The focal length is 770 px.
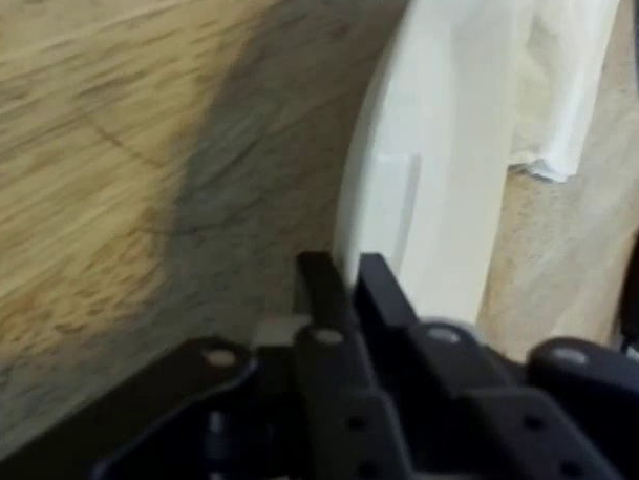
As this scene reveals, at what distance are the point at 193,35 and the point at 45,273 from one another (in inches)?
2.33

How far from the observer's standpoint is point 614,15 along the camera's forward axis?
392 millimetres

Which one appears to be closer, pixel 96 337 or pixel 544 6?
pixel 96 337

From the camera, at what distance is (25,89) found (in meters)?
0.129

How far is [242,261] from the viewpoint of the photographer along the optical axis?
0.197 metres

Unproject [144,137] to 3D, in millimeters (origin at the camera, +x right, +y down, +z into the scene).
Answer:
(-36, -21, 156)

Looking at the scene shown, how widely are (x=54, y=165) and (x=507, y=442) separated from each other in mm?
90

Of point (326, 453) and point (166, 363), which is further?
point (166, 363)

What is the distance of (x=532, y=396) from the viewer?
11.0 centimetres

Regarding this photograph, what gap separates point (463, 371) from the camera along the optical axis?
123 millimetres

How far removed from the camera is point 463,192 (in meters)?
0.259

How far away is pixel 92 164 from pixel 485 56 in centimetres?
13.9

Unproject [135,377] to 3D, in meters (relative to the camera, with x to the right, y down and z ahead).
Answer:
(-0.027, 0.021, 0.113)

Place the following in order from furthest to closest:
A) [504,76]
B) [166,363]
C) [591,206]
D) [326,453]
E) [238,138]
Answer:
[591,206], [504,76], [238,138], [166,363], [326,453]

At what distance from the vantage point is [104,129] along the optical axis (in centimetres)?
14.6

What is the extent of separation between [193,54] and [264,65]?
0.086ft

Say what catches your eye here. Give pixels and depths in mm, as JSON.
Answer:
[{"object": "plate", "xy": [461, 115], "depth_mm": 247}]

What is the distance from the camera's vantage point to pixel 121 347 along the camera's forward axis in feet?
0.545
